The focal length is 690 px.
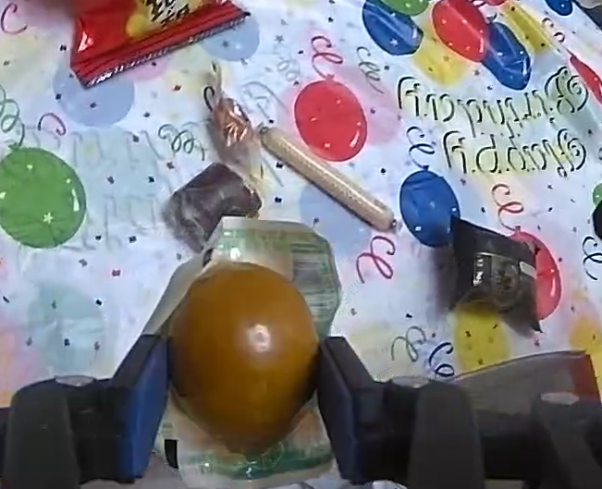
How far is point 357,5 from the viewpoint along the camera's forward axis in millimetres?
422

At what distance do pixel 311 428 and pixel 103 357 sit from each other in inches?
6.50

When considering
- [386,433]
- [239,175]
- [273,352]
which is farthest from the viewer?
[239,175]

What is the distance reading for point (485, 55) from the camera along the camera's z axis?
44.7 cm

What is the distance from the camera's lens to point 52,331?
11.52 inches

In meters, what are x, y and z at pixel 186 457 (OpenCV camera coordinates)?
(-0.027, 0.051, 0.158)

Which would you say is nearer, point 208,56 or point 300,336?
point 300,336

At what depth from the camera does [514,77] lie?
449 mm

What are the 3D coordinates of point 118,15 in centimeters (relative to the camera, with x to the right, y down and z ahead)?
(-9.3, -11.8, 33.2)

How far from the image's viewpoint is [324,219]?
36.1 centimetres

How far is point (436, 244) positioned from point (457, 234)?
0.048 feet

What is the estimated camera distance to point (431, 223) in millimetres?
382

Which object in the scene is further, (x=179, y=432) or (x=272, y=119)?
(x=272, y=119)

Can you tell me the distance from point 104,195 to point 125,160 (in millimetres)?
22

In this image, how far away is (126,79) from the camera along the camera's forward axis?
1.144ft

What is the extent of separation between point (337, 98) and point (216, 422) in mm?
274

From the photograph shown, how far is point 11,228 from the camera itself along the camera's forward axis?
11.88 inches

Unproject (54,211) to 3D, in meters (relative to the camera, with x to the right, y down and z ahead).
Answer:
(-0.117, -0.015, 0.312)

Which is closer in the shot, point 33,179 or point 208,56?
point 33,179

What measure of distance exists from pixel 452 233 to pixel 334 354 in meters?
0.241

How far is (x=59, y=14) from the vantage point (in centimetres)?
34.7

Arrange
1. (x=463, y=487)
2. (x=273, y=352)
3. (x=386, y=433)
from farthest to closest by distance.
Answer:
(x=273, y=352), (x=386, y=433), (x=463, y=487)

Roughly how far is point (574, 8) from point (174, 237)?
385 mm
